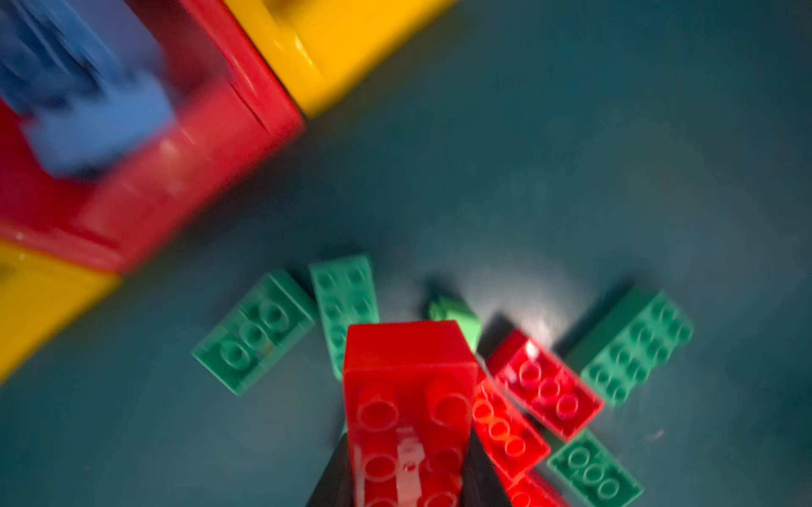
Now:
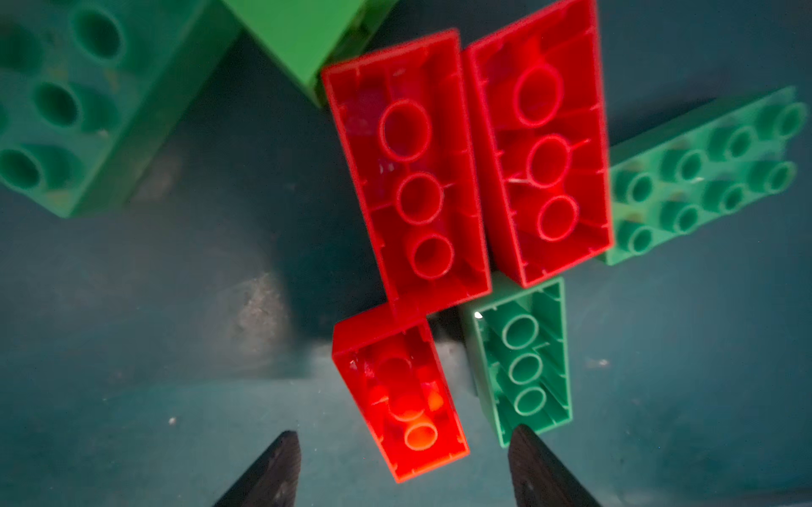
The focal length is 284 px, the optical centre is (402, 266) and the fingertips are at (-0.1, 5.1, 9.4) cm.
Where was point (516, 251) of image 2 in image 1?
[554, 428]
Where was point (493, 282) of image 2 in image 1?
[550, 445]
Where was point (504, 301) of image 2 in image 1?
[560, 453]
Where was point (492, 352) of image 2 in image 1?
[569, 472]
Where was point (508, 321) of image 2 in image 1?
[569, 454]
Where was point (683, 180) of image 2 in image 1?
[622, 364]
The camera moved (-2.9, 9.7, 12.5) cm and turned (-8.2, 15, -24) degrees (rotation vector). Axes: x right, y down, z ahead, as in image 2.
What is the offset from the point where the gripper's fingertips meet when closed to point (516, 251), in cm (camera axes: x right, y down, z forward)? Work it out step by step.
Same point in image 1: (554, 428)
Lens distortion: small, but non-square pixels can throw off triangulation
Estimated depth ≈ 8.5 cm
Right of the camera = (x - centre x) × depth / focal length = (516 - 402) × 8.5 / 284 = 3.4 cm
Down from the camera = (y - centre y) × depth / focal length = (251 - 266) × 8.5 / 284 = -0.4 cm
From the fingertips = (right, down, depth) - fingertips = (3.4, -0.4, 8.5) - (-0.1, 5.1, 9.4) = (3.5, -5.5, -0.9) cm
If I closed now, would that point be between the fingertips? no
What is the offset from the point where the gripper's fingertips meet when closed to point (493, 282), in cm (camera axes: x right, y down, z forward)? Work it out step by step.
Same point in image 1: (550, 445)
Lens distortion: small, but non-square pixels can throw off triangulation
Estimated depth ≈ 9.7 cm
Right of the camera = (x - centre x) × depth / focal length = (493 - 402) × 9.7 / 284 = 3.1 cm
Down from the camera = (y - centre y) × depth / focal length = (282 - 266) × 9.7 / 284 = 0.5 cm
From the fingertips = (right, down, depth) - fingertips = (3.1, 0.5, 9.7) - (-0.1, 5.1, 9.4) = (3.2, -4.6, 0.3) cm
If I closed now, would that point be between the fingertips? no
